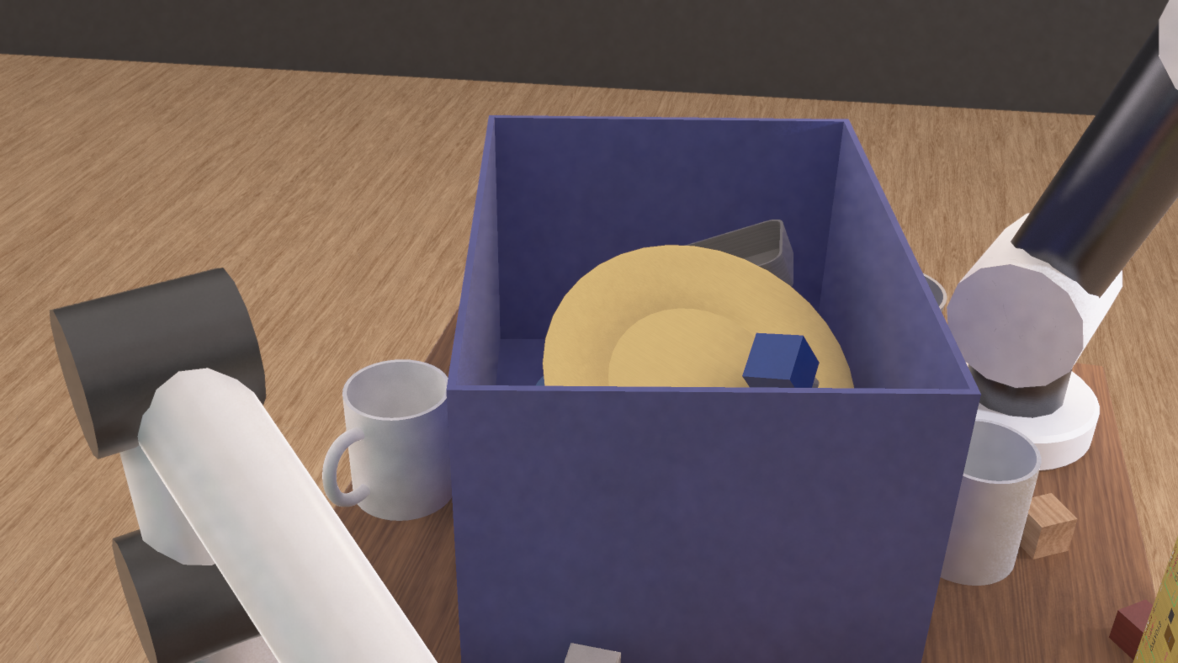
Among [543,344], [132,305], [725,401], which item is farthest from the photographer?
[543,344]

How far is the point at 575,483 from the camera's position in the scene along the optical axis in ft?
2.39

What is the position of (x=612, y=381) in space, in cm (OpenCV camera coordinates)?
(1.6, 3.5, 87.2)

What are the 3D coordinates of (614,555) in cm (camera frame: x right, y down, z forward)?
(1.6, 13.7, 76.0)

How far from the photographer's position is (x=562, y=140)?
1039mm

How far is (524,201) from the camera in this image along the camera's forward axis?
1069 mm

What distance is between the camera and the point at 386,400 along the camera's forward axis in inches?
37.85

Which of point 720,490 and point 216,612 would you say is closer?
point 216,612

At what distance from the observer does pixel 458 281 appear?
2.45 metres

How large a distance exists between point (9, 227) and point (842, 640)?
2.32 meters

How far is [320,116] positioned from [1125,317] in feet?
6.38

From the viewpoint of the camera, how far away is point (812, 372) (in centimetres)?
85.9

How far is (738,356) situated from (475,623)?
272 millimetres

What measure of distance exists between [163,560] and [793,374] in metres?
0.42

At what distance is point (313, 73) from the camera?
3.41 m

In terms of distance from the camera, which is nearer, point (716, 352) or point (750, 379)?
point (750, 379)

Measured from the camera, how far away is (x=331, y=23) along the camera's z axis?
3.34m
